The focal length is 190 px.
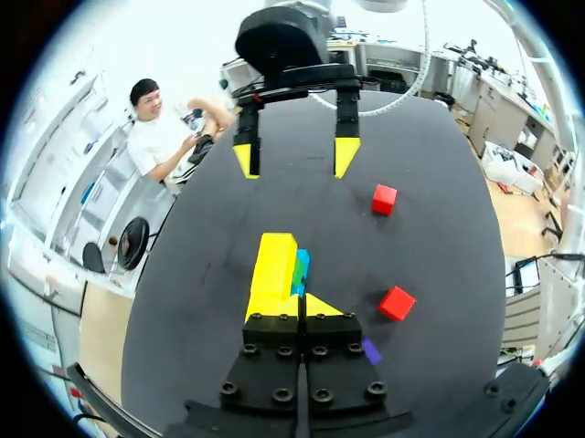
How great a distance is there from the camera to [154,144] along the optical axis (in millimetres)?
850

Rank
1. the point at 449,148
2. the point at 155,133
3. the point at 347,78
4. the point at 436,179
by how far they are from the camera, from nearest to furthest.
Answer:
the point at 347,78 → the point at 436,179 → the point at 449,148 → the point at 155,133

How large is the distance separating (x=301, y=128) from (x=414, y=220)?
33.2cm

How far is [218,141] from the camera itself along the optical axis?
1.587ft

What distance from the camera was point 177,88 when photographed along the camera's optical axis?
4.027 ft

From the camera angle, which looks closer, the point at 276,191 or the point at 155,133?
the point at 276,191

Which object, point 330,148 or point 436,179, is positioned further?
point 330,148

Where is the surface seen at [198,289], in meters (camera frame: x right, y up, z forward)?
(-0.167, -0.108, 0.269)

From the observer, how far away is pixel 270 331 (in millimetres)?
64

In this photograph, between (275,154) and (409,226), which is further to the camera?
(275,154)

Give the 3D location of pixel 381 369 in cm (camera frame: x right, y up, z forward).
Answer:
(9.7, -17.7, 16.9)

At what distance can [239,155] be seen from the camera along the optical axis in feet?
0.615

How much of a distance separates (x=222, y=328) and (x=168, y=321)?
121 millimetres

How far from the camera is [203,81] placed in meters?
1.616

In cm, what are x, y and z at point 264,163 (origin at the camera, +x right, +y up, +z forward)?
(-7.7, 12.4, 38.3)

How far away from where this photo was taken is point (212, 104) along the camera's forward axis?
916 millimetres

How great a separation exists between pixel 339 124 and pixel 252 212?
21.9cm

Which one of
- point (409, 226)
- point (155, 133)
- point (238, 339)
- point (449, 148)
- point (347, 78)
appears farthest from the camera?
point (155, 133)

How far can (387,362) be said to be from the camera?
172 millimetres

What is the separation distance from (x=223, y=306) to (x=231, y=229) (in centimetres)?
13.0

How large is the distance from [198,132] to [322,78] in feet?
3.900

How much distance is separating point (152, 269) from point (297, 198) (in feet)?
1.105

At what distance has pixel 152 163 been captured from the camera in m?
0.900
